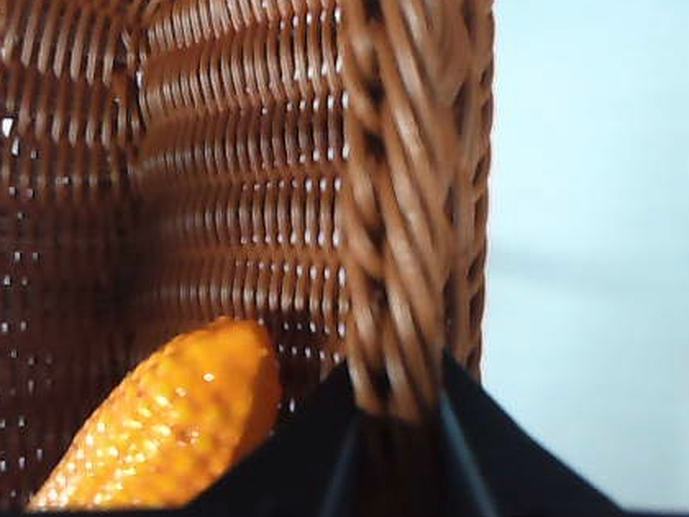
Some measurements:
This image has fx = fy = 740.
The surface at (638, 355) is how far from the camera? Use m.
approximately 0.264m

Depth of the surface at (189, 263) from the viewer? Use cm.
approximately 22.7cm

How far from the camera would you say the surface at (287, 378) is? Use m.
approximately 0.198m

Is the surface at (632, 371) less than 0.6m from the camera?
yes

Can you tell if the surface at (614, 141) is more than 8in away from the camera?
yes

